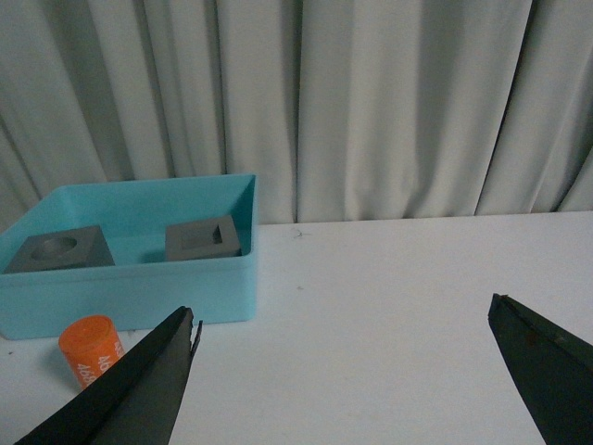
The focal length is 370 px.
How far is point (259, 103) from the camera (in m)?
0.538
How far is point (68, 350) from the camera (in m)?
0.324
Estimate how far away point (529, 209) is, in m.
0.665
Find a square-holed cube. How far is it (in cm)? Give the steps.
Pixel: (207, 238)
Edges: (166, 241), (236, 235)
Apparent span = √((236 − 166)² + (241 − 235)²) = 70 px
Real span ≈ 8.9 cm
Depth = focal length × real span ÷ apparent span = 370 × 8.9 ÷ 70 = 47.0 cm
